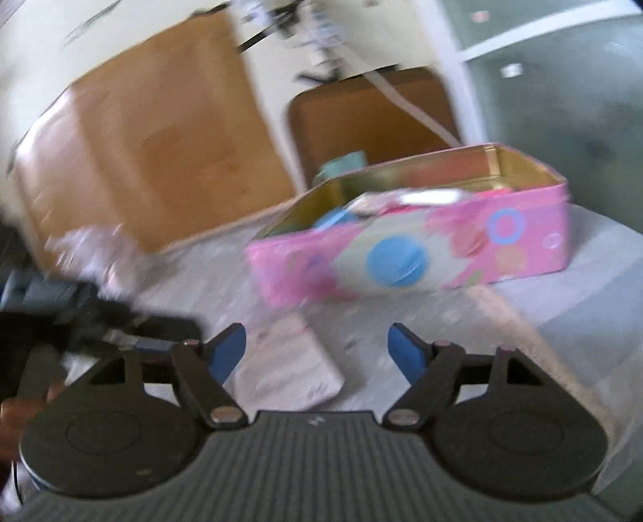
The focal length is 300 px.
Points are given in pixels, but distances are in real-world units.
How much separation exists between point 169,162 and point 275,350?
50.9 centimetres

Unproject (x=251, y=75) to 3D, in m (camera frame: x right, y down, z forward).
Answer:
(-0.127, -0.374, 0.530)

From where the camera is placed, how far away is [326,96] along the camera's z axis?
0.537 metres

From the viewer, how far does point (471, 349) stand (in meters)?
0.161

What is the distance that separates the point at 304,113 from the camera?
0.547m

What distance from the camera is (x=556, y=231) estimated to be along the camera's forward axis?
0.594 feet

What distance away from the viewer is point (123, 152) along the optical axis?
0.534 metres

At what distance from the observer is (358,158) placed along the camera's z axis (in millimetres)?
545

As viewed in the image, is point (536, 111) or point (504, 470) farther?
point (536, 111)

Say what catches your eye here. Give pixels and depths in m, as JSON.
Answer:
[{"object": "pale sheet", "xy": [287, 368], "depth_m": 0.209}]

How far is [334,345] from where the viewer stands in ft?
0.704

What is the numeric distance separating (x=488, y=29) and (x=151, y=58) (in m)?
0.666

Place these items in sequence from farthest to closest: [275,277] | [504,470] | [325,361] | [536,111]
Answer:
[536,111] → [275,277] → [325,361] → [504,470]

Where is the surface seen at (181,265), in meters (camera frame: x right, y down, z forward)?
(-0.292, 0.021, 0.625)

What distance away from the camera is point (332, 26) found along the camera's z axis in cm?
49.6

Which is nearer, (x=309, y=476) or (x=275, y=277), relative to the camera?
(x=309, y=476)

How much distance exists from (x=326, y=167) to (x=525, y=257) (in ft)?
1.399

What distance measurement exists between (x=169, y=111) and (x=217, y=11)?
0.254 m
